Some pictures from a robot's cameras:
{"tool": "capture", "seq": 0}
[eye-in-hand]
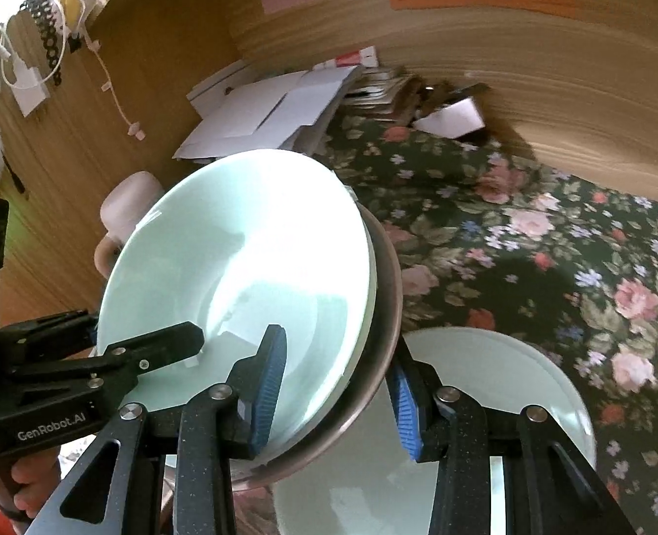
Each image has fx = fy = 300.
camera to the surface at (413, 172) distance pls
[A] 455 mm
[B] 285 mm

B

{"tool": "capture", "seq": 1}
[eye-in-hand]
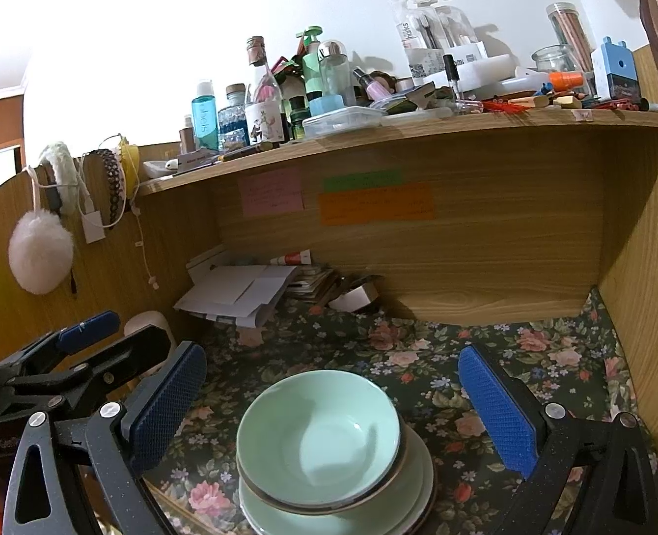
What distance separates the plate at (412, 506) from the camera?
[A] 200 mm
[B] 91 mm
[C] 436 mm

A

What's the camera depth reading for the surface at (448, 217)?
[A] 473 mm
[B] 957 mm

A

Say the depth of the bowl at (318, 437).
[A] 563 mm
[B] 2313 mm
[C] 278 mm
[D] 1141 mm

C

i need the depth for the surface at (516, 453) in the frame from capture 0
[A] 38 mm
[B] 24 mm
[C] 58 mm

C

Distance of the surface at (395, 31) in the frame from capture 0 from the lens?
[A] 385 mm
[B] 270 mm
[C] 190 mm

B

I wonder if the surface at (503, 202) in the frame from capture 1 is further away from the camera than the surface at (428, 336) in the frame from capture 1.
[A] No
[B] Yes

A

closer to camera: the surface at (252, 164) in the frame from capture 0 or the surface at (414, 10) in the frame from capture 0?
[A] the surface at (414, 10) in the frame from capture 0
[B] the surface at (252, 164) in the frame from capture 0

B

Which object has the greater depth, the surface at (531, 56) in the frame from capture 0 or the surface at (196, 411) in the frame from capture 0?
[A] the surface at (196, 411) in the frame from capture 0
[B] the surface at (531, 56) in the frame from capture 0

B

